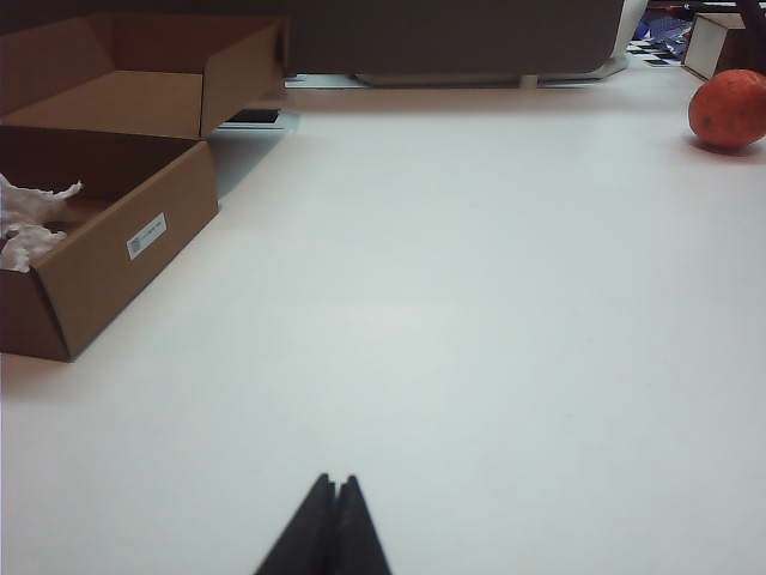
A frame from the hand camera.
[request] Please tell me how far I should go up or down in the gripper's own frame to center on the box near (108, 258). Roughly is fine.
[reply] In the gripper's frame, the vertical correction needed to align with the box near (108, 258) is 7 centimetres down.
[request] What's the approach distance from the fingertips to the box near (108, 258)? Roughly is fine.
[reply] It's 22 centimetres.
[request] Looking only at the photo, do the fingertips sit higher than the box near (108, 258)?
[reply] No.
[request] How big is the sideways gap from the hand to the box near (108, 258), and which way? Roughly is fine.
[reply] 16 centimetres left to line up with the box near (108, 258).
